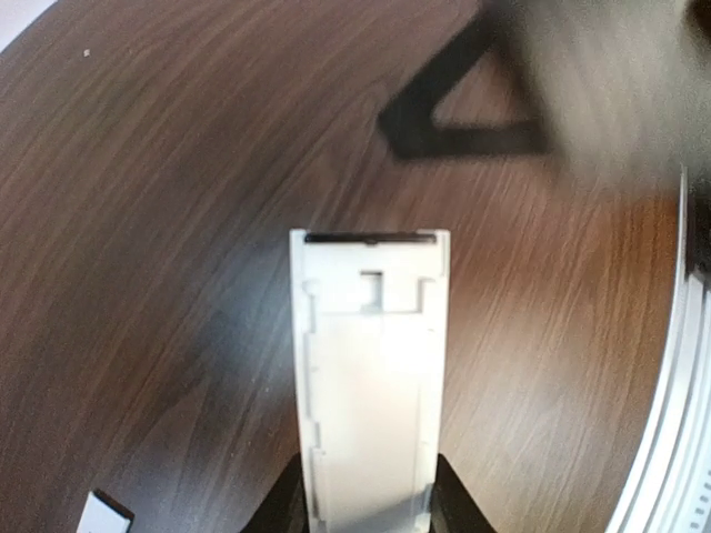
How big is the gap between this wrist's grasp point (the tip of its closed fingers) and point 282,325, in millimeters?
110

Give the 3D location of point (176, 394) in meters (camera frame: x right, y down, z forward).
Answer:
(-0.099, 0.062, 0.173)

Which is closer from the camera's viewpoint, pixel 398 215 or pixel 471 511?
pixel 471 511

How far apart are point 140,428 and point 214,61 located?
0.830ft

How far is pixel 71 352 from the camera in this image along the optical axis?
16.9cm

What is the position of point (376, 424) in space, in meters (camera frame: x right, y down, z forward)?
(0.002, 0.029, 0.071)

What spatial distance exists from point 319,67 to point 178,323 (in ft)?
0.651

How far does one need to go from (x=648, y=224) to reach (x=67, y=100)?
484 mm

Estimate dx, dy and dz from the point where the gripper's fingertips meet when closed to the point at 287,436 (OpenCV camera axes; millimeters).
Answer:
(-40, 28, 82)

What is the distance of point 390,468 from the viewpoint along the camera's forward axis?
72 mm

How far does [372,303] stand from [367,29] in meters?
0.282

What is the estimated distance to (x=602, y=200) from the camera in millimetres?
241

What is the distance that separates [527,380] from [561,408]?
0.031 metres

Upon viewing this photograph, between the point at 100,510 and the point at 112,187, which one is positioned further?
the point at 112,187

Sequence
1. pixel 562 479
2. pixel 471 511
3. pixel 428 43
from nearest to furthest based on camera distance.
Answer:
pixel 471 511, pixel 562 479, pixel 428 43

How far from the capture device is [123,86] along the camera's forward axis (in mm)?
221

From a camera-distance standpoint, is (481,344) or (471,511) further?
(481,344)

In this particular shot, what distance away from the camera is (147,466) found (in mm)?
159

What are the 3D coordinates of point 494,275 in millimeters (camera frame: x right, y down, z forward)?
(77, -1, 212)

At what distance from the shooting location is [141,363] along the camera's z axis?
0.174 metres

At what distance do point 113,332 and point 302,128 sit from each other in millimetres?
169

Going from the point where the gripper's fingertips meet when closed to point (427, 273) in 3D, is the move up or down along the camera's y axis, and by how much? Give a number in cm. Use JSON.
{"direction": "up", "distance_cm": 5.4}

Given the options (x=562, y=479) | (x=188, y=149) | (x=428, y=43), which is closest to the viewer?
(x=562, y=479)

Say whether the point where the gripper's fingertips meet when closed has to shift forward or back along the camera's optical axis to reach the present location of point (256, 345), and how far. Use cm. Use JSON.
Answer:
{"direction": "forward", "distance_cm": 9.2}

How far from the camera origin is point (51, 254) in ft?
0.595

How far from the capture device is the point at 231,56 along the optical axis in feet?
0.777

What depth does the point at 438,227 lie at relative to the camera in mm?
216
